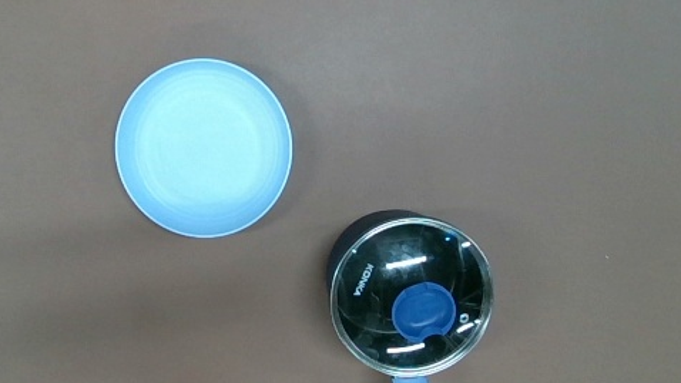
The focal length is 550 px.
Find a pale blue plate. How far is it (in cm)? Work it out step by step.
Pixel: (204, 148)
Endpoints: (203, 59), (203, 237)
Span in pixels = 237 - 59 = 178 px
Real span ≈ 20.1 cm
Depth = focal length × real span / span in pixels = 550 × 20.1 / 178 = 62.1 cm
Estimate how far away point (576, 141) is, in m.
0.638
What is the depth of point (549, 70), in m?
0.627
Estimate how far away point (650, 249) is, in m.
0.655
